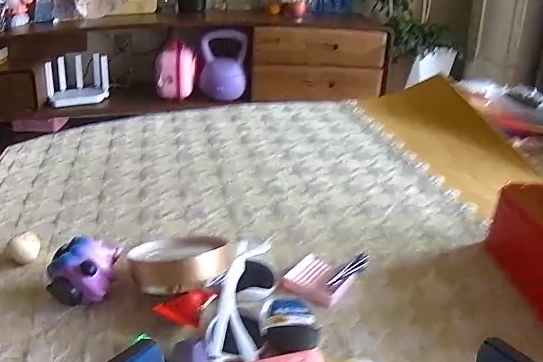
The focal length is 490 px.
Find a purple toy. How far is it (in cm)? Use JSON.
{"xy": [83, 272], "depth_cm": 30.2}
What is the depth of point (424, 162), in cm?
60.8
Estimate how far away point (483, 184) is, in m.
0.572
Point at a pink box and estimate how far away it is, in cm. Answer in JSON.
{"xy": [320, 279], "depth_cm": 37.8}
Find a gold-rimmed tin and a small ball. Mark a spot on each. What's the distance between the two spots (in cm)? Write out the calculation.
Gold-rimmed tin: at (178, 264), depth ≈ 31.2 cm
Small ball: at (23, 247), depth ≈ 35.0 cm
Gap in the image plane ≈ 15.4 cm
Depth gap = 35.0 - 31.2 = 3.8 cm
Distance = √(gap in the image plane² + depth gap²) = √(15.4² + 3.8²) = 15.9 cm
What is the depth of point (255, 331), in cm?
31.5
